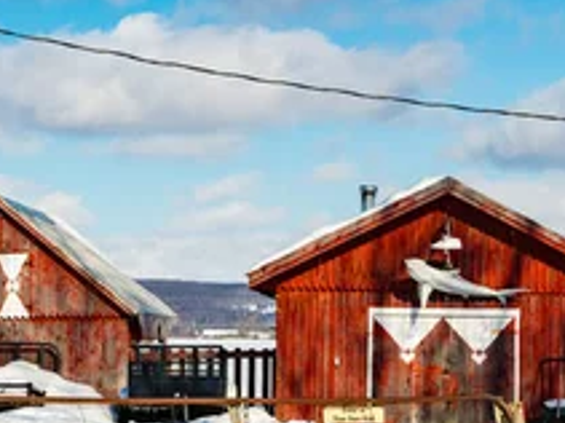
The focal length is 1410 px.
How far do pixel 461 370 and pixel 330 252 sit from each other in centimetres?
332

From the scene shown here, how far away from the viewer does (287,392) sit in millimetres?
26520

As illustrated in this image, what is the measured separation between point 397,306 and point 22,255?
12.0 meters

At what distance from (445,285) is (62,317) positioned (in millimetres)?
12376

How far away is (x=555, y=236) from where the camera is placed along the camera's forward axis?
1027 inches

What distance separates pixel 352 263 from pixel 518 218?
323cm

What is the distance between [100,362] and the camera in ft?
115

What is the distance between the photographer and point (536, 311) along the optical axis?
26380 millimetres

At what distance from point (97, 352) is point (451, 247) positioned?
1209 centimetres

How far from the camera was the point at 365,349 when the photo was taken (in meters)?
26.4

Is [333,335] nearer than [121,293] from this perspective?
Yes

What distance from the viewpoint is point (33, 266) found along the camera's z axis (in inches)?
1376

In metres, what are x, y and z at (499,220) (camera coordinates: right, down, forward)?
(4.09, 0.17, 26.44)

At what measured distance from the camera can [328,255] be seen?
87.1 ft

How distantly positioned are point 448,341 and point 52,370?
1234cm

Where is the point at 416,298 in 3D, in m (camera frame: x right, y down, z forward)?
(2.52, 1.64, 26.44)

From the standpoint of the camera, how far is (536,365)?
86.6 ft

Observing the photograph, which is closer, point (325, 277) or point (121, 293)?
point (325, 277)

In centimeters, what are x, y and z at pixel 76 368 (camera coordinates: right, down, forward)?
(-505, 386, 3507)

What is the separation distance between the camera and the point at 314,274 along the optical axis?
26675 mm
